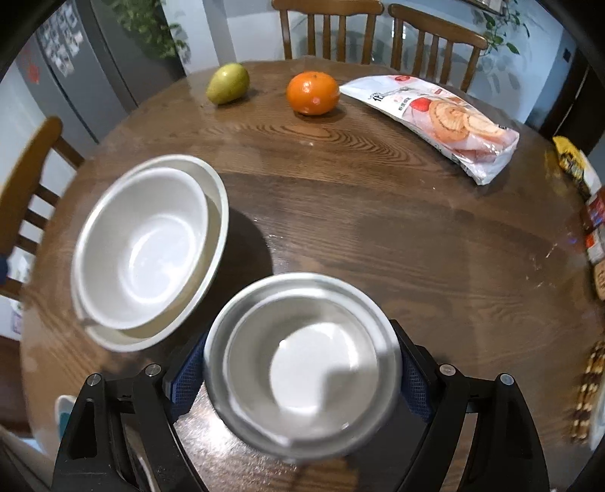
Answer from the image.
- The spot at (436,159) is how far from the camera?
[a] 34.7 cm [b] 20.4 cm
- b
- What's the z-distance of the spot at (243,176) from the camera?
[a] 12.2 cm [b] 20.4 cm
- b
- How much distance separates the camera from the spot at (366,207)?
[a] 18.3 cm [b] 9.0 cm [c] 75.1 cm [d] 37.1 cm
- a
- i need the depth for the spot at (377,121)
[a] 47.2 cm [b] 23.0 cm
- b
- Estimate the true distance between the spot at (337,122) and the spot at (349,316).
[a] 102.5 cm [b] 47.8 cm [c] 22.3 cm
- c
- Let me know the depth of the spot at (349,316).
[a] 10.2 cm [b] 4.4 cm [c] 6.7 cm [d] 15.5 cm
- a
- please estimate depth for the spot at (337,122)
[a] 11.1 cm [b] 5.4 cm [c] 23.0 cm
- c
